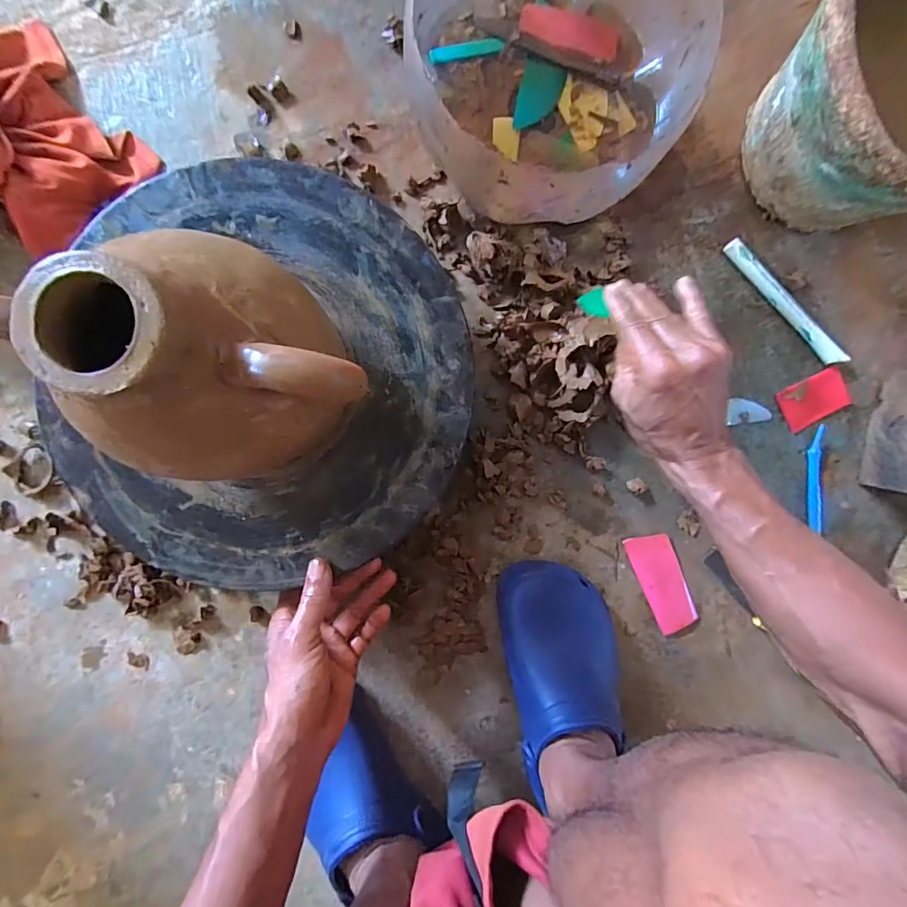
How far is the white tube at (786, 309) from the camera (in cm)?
50.1
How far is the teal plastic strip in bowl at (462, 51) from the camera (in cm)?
44.8
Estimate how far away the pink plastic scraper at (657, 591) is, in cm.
51.3
